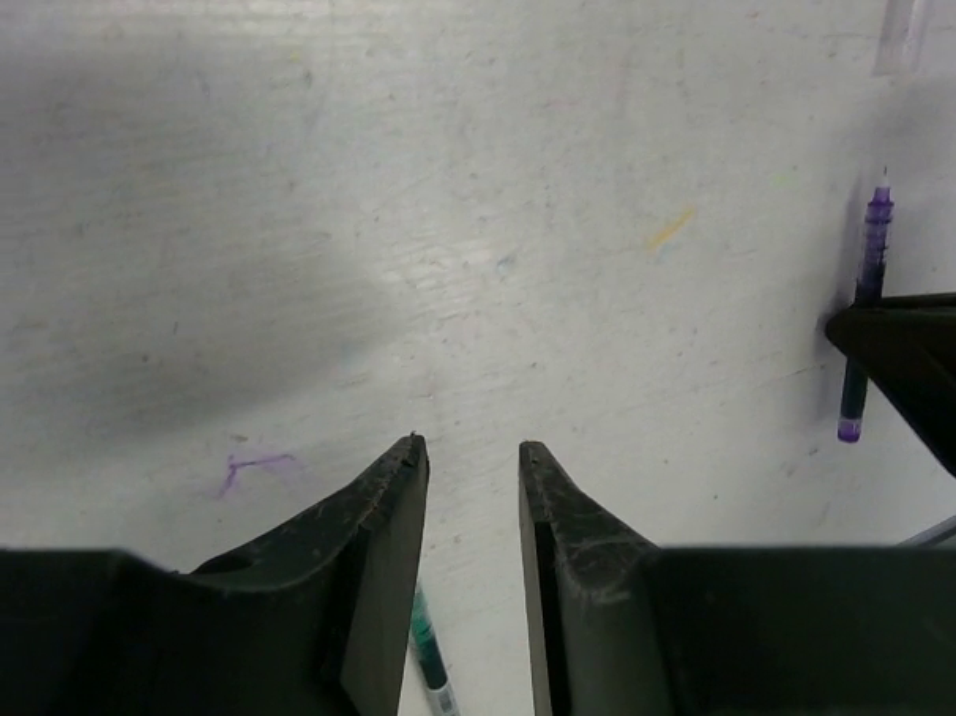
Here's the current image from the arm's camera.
What left-right shift would put the TCP in line with the pen near [881, 205]? Use a full sentence.

The lateral offset of the pen near [881, 205] from the gripper fingertips is 16.0 centimeters to the right.

I want to know how far the pen near [881, 205] is from the camera. Use a full sentence.

From where the picture was taken, the pen near [881, 205] is about 24.6 centimeters away.

